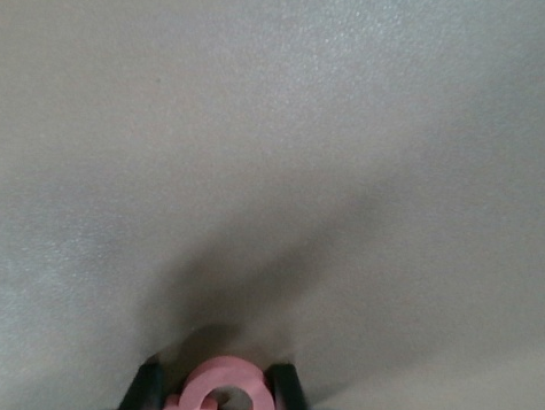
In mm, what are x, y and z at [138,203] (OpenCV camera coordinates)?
(-44, 0, 144)

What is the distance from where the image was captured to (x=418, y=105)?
5.53 inches

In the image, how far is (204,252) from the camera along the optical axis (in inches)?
5.78

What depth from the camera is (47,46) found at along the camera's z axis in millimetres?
135

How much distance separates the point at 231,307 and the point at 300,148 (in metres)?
0.058

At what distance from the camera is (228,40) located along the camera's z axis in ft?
0.447

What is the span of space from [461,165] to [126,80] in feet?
0.356

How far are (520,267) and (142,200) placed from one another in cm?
12.6

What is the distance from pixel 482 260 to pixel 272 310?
0.071 metres

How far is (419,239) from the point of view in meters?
0.147

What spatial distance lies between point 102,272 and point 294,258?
65 millimetres

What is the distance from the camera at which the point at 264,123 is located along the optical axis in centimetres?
14.1

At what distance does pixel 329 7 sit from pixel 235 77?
0.113 ft

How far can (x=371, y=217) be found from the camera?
146 millimetres

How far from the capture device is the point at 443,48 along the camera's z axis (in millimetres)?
138

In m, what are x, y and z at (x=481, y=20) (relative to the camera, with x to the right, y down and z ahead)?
(0.062, -0.055, 0.137)

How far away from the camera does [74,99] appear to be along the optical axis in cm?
13.8

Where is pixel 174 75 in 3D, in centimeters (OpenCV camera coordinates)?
(-3.0, -4.0, 13.8)
